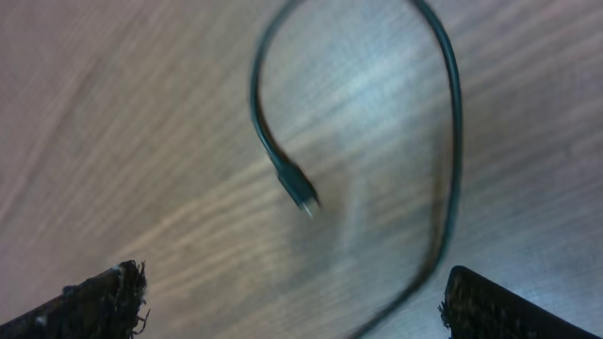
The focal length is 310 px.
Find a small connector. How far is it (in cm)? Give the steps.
Position in the image: (298, 186)
Endpoints: (284, 166), (315, 211)
Span in the image = √((315 - 284)² + (211 - 166)²) = 55 px
Physical span ≈ 3.2 cm
Depth = focal length × physical span / span in the image = 310 × 3.2 / 55 = 18.0 cm
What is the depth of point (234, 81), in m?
0.18
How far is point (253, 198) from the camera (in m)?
0.19
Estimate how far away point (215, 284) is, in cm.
21.1
